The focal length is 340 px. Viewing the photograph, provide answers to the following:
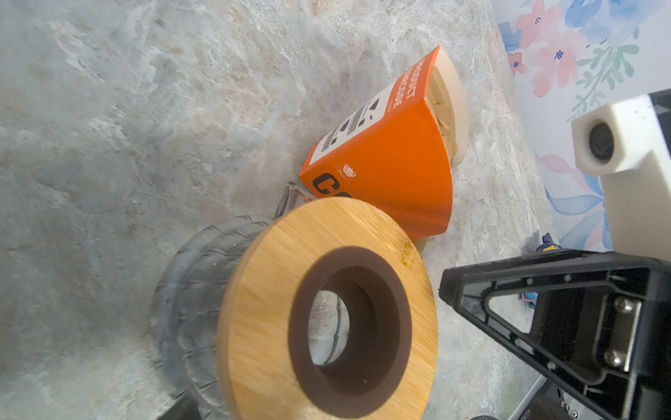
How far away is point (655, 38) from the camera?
1.420 feet

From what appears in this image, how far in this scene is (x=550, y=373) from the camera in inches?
5.51

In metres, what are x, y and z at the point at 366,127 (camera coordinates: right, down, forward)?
(0.020, -0.047, 0.208)

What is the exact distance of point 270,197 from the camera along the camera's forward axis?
248 millimetres

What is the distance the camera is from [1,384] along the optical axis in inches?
6.24

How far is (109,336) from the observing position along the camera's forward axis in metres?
0.181

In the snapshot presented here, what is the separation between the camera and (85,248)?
0.606 feet

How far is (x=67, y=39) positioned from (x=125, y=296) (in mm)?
133

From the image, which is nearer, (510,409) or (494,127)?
(510,409)

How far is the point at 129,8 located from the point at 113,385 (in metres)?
0.200

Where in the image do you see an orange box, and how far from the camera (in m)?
(390, 160), 0.208 m

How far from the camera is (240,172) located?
0.784 ft

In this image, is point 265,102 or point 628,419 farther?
point 265,102

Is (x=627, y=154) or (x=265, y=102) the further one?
(x=265, y=102)

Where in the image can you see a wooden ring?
(327, 345)

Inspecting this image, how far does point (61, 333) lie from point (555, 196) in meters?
0.656

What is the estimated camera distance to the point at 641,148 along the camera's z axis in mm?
145

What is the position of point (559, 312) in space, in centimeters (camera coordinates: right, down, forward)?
(11.8, 5.0, 16.5)

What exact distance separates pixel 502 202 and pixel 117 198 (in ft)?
1.369
